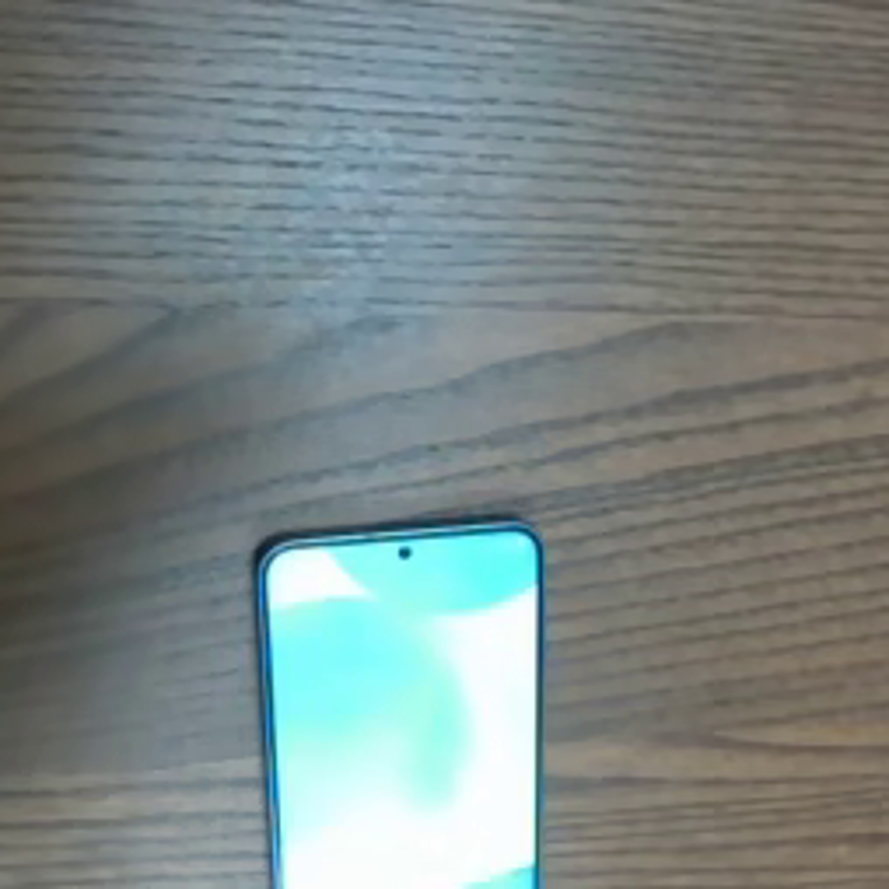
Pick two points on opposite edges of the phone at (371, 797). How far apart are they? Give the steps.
True size ≈ 7.4 cm
Edges: (271, 803), (541, 787)
Size in pixels = √((541 − 271)² + (803 − 787)²) = 270 px
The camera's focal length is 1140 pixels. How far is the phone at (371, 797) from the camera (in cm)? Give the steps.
Distance = focal length × true size ÷ size in pixels = 1140 × 7.4 ÷ 270 = 31.2 cm
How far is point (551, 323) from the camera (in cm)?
29.5
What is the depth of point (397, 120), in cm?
27.5
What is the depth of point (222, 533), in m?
0.29
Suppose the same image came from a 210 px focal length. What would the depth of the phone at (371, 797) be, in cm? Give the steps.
Distance = focal length × true size ÷ size in pixels = 210 × 7.4 ÷ 270 = 5.8 cm
